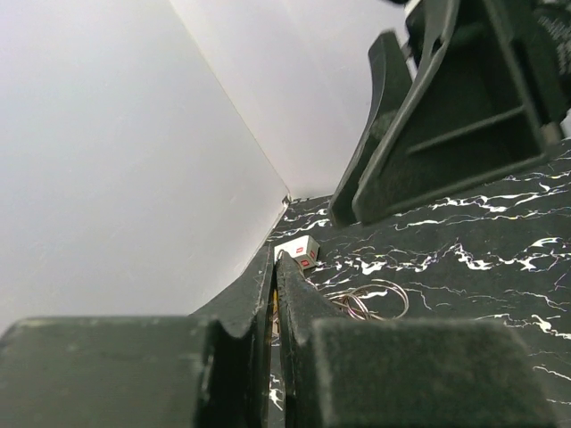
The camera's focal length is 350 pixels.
estimated depth of point (x=203, y=262) ... 70.3 cm
estimated depth of point (x=468, y=169) ... 14.9 cm
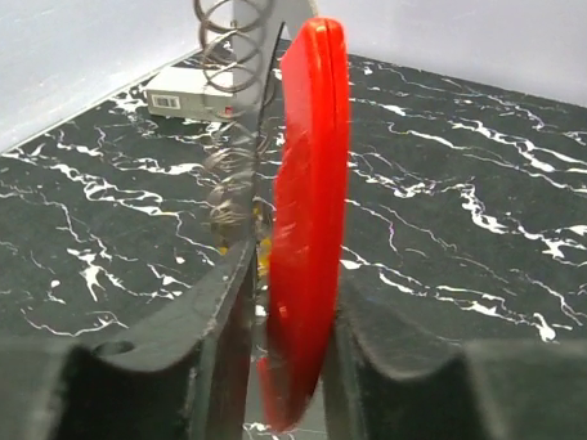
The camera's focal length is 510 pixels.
estimated depth of point (x=23, y=197) ... 44.5 cm
estimated depth of point (x=17, y=372) ... 3.3 cm
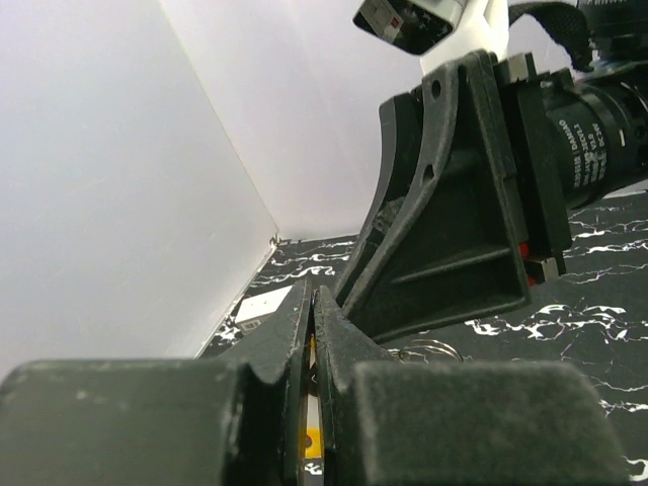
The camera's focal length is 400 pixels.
estimated depth of point (x=355, y=29) ... 59.5 cm
estimated depth of point (x=580, y=307) ... 43.1 cm
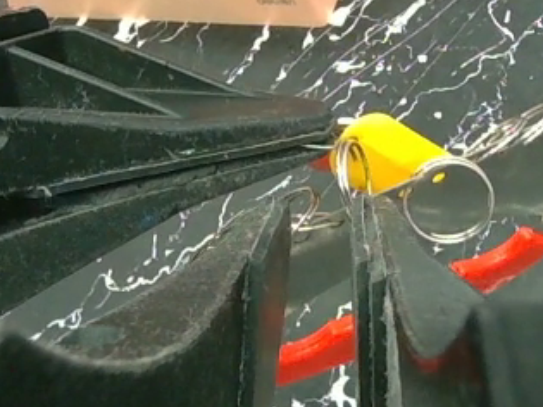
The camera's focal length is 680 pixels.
estimated depth of point (x=502, y=7) ... 44.0 cm
estimated depth of point (x=524, y=276) ... 35.6 cm
